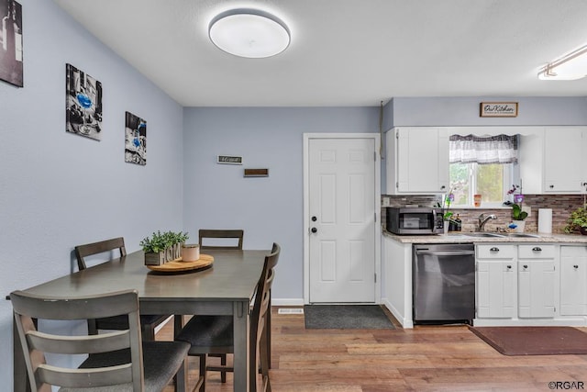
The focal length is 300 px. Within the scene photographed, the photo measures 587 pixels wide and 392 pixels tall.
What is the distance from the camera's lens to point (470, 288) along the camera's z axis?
3082 millimetres

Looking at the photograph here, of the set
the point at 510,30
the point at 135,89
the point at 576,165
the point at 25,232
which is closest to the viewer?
the point at 25,232

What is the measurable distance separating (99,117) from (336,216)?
2.65m

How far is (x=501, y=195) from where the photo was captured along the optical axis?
3.73 metres

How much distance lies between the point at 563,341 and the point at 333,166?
2.81 metres

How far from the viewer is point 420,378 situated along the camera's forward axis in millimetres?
2230

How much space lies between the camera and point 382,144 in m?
3.73

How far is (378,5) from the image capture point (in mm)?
1756

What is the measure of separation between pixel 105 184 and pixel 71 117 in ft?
1.75

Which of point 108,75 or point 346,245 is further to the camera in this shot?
point 346,245

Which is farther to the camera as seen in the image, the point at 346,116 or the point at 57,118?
the point at 346,116

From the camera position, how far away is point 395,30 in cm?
202

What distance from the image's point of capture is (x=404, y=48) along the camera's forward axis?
227cm

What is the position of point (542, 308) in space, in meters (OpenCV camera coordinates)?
(2.57, 1.16, 3.08)

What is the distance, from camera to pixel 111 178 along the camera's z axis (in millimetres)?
2277

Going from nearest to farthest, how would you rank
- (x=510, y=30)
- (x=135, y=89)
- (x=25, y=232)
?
(x=25, y=232) < (x=510, y=30) < (x=135, y=89)

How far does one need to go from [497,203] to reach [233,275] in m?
3.51

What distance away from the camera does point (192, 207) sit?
376 centimetres

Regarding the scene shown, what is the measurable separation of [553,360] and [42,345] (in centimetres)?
345

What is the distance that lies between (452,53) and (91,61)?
8.77ft

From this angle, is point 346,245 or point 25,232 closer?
point 25,232

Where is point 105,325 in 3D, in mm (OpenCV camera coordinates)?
(-1126, 777, 1798)

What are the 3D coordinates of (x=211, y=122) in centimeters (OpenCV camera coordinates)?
(-103, -92, 376)
